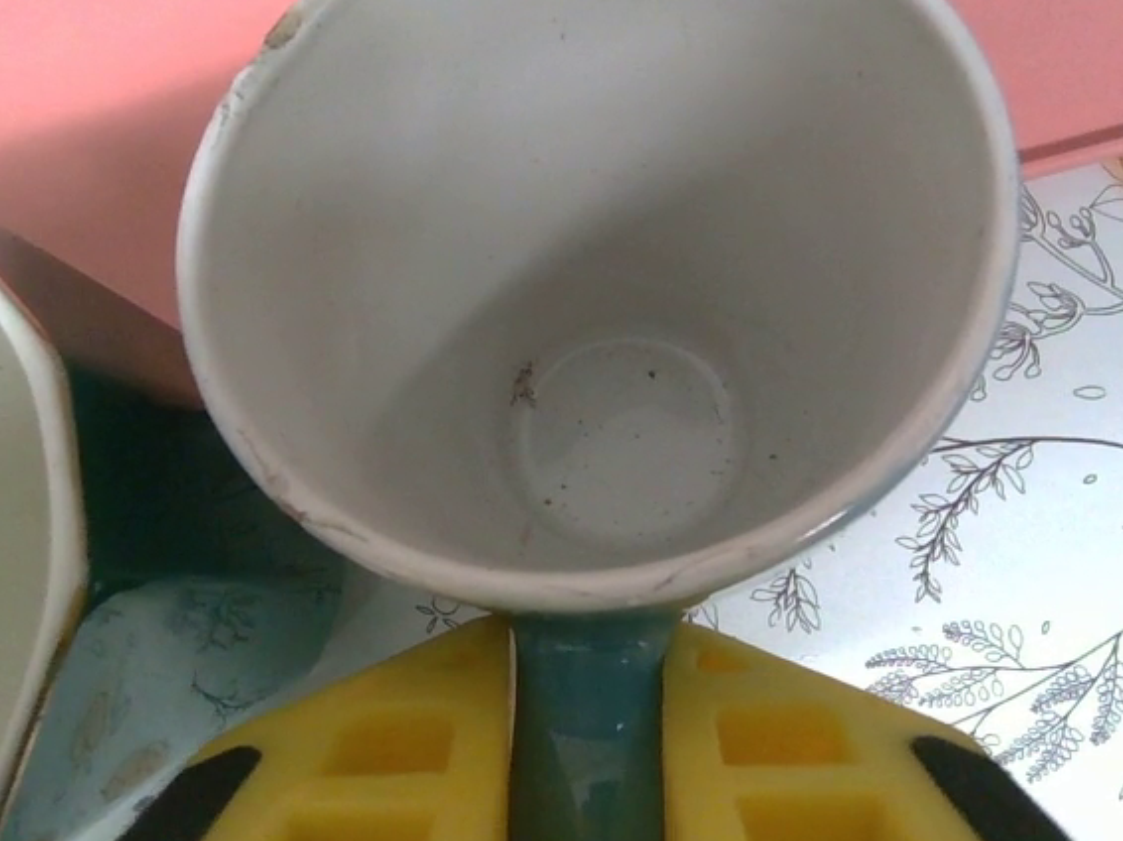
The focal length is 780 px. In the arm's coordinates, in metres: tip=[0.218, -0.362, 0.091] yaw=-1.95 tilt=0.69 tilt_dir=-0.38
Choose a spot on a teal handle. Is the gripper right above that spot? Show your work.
Teal handle: at (590, 693)
Going straight down, the gripper lands at: (585, 658)
Error right in the image ≈ 0.001 m
Error up in the image ≈ -0.002 m
Image right, in the arm's axes = (cos(yaw), sin(yaw)) = (cos(-1.95), sin(-1.95)) = (-0.370, -0.929)
Image up, in the arm's axes = (-sin(yaw), cos(yaw)) = (0.929, -0.370)
Move = error right * image right + error up * image up = 0.001 * (-0.370, -0.929) + (-0.002) * (0.929, -0.370) = (-0.002, 0.000) m
Target = tip + move = (0.218, -0.362) + (-0.002, 0.000) = (0.216, -0.362) m
Length of the move = sqrt((-0.002)^2 + 0.000^2) = 0.002 m
Lined up (within 0.02 m)? 0.002 < 0.02, so yes
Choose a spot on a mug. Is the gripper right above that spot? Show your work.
Mug: at (604, 294)
Going straight down, the gripper lands at: (585, 658)
Error right in the image ≈ 0.005 m
Error up in the image ≈ 0.061 m
Image right, in the arm's axes = (cos(yaw), sin(yaw)) = (cos(-1.95), sin(-1.95)) = (-0.370, -0.929)
Image up, in the arm's axes = (-sin(yaw), cos(yaw)) = (0.929, -0.370)
Move = error right * image right + error up * image up = 0.005 * (-0.370, -0.929) + 0.061 * (0.929, -0.370) = (0.055, -0.027) m
Target = tip + move = (0.218, -0.362) + (0.055, -0.027) = (0.273, -0.389) m
Length of the move = sqrt(0.055^2 + (-0.027)^2) = 0.061 m
Lined up (within 0.02 m)? 0.061 >= 0.02, so no
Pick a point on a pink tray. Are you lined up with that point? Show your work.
Pink tray: at (90, 60)
Going straight down, the gripper lands at: (585, 658)
Error right in the image ≈ -0.125 m
Error up in the image ≈ 0.139 m
Image right, in the arm's axes = (cos(yaw), sin(yaw)) = (cos(-1.95), sin(-1.95)) = (-0.370, -0.929)
Image up, in the arm's axes = (-sin(yaw), cos(yaw)) = (0.929, -0.370)
Move = error right * image right + error up * image up = -0.125 * (-0.370, -0.929) + 0.139 * (0.929, -0.370) = (0.175, 0.065) m
Target = tip + move = (0.218, -0.362) + (0.175, 0.065) = (0.393, -0.297) m
Length of the move = sqrt(0.175^2 + 0.065^2) = 0.187 m
Lined up (within 0.02 m)? 0.187 >= 0.02, so no
